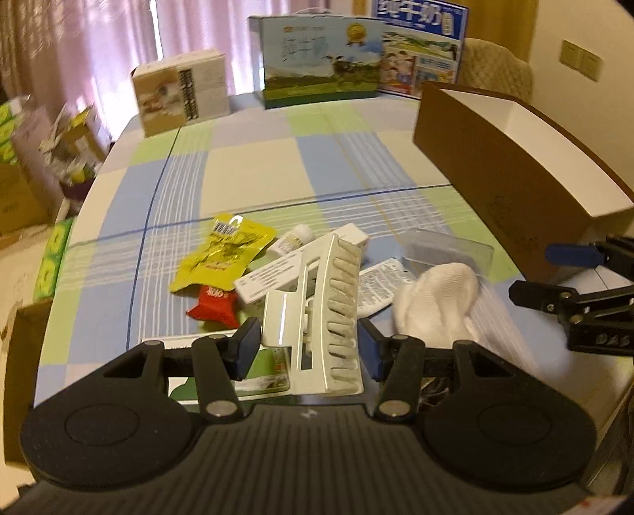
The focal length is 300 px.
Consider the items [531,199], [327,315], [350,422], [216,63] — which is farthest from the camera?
[216,63]

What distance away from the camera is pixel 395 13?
0.48m

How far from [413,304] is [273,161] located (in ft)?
0.99

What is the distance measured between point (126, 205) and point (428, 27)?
69.6 centimetres

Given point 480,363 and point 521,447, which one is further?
point 480,363

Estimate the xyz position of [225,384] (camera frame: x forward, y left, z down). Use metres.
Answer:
(0.070, 0.022, 0.035)

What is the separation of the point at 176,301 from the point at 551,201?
14.86 inches

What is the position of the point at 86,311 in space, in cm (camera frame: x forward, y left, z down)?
(23.7, 23.0, 6.2)

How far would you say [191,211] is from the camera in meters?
0.34

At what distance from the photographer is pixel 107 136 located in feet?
2.85

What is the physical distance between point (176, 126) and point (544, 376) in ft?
2.20

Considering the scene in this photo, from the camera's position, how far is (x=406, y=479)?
39 millimetres

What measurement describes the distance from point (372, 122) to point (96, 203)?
498 mm

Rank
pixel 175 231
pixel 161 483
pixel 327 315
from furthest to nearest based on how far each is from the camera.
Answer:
pixel 175 231, pixel 327 315, pixel 161 483

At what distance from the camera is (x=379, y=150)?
0.44 meters

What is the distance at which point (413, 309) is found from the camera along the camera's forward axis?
19.1 cm

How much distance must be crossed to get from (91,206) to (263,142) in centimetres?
29.1

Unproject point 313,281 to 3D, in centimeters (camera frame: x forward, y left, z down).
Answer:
(15.1, -0.2, 1.5)

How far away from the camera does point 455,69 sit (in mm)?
536

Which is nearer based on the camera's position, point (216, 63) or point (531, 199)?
point (531, 199)

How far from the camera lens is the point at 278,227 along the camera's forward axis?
323 millimetres

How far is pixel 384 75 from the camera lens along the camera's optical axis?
2.000 ft

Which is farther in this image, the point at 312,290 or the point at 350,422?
the point at 312,290
